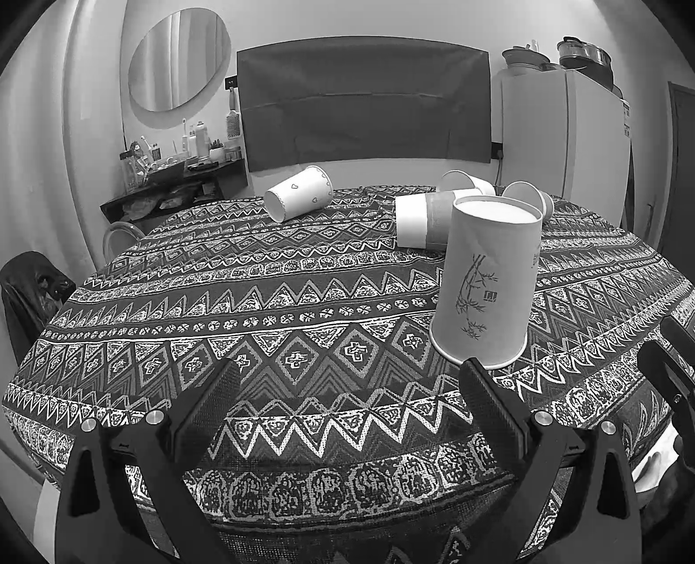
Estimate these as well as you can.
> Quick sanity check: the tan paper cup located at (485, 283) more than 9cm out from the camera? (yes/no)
yes
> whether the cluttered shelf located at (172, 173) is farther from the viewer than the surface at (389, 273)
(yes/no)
yes
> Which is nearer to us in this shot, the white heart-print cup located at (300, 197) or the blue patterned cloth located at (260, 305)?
the blue patterned cloth
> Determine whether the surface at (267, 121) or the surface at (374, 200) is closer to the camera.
the surface at (374, 200)
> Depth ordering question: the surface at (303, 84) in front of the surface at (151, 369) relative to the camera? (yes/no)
no
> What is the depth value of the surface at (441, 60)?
87.9cm
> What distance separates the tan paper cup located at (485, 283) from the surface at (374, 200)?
36.6cm
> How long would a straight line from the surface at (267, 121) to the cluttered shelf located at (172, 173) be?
46.6cm
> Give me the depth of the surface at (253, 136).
104.2cm
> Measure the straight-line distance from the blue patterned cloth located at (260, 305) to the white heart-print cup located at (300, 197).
22.0cm
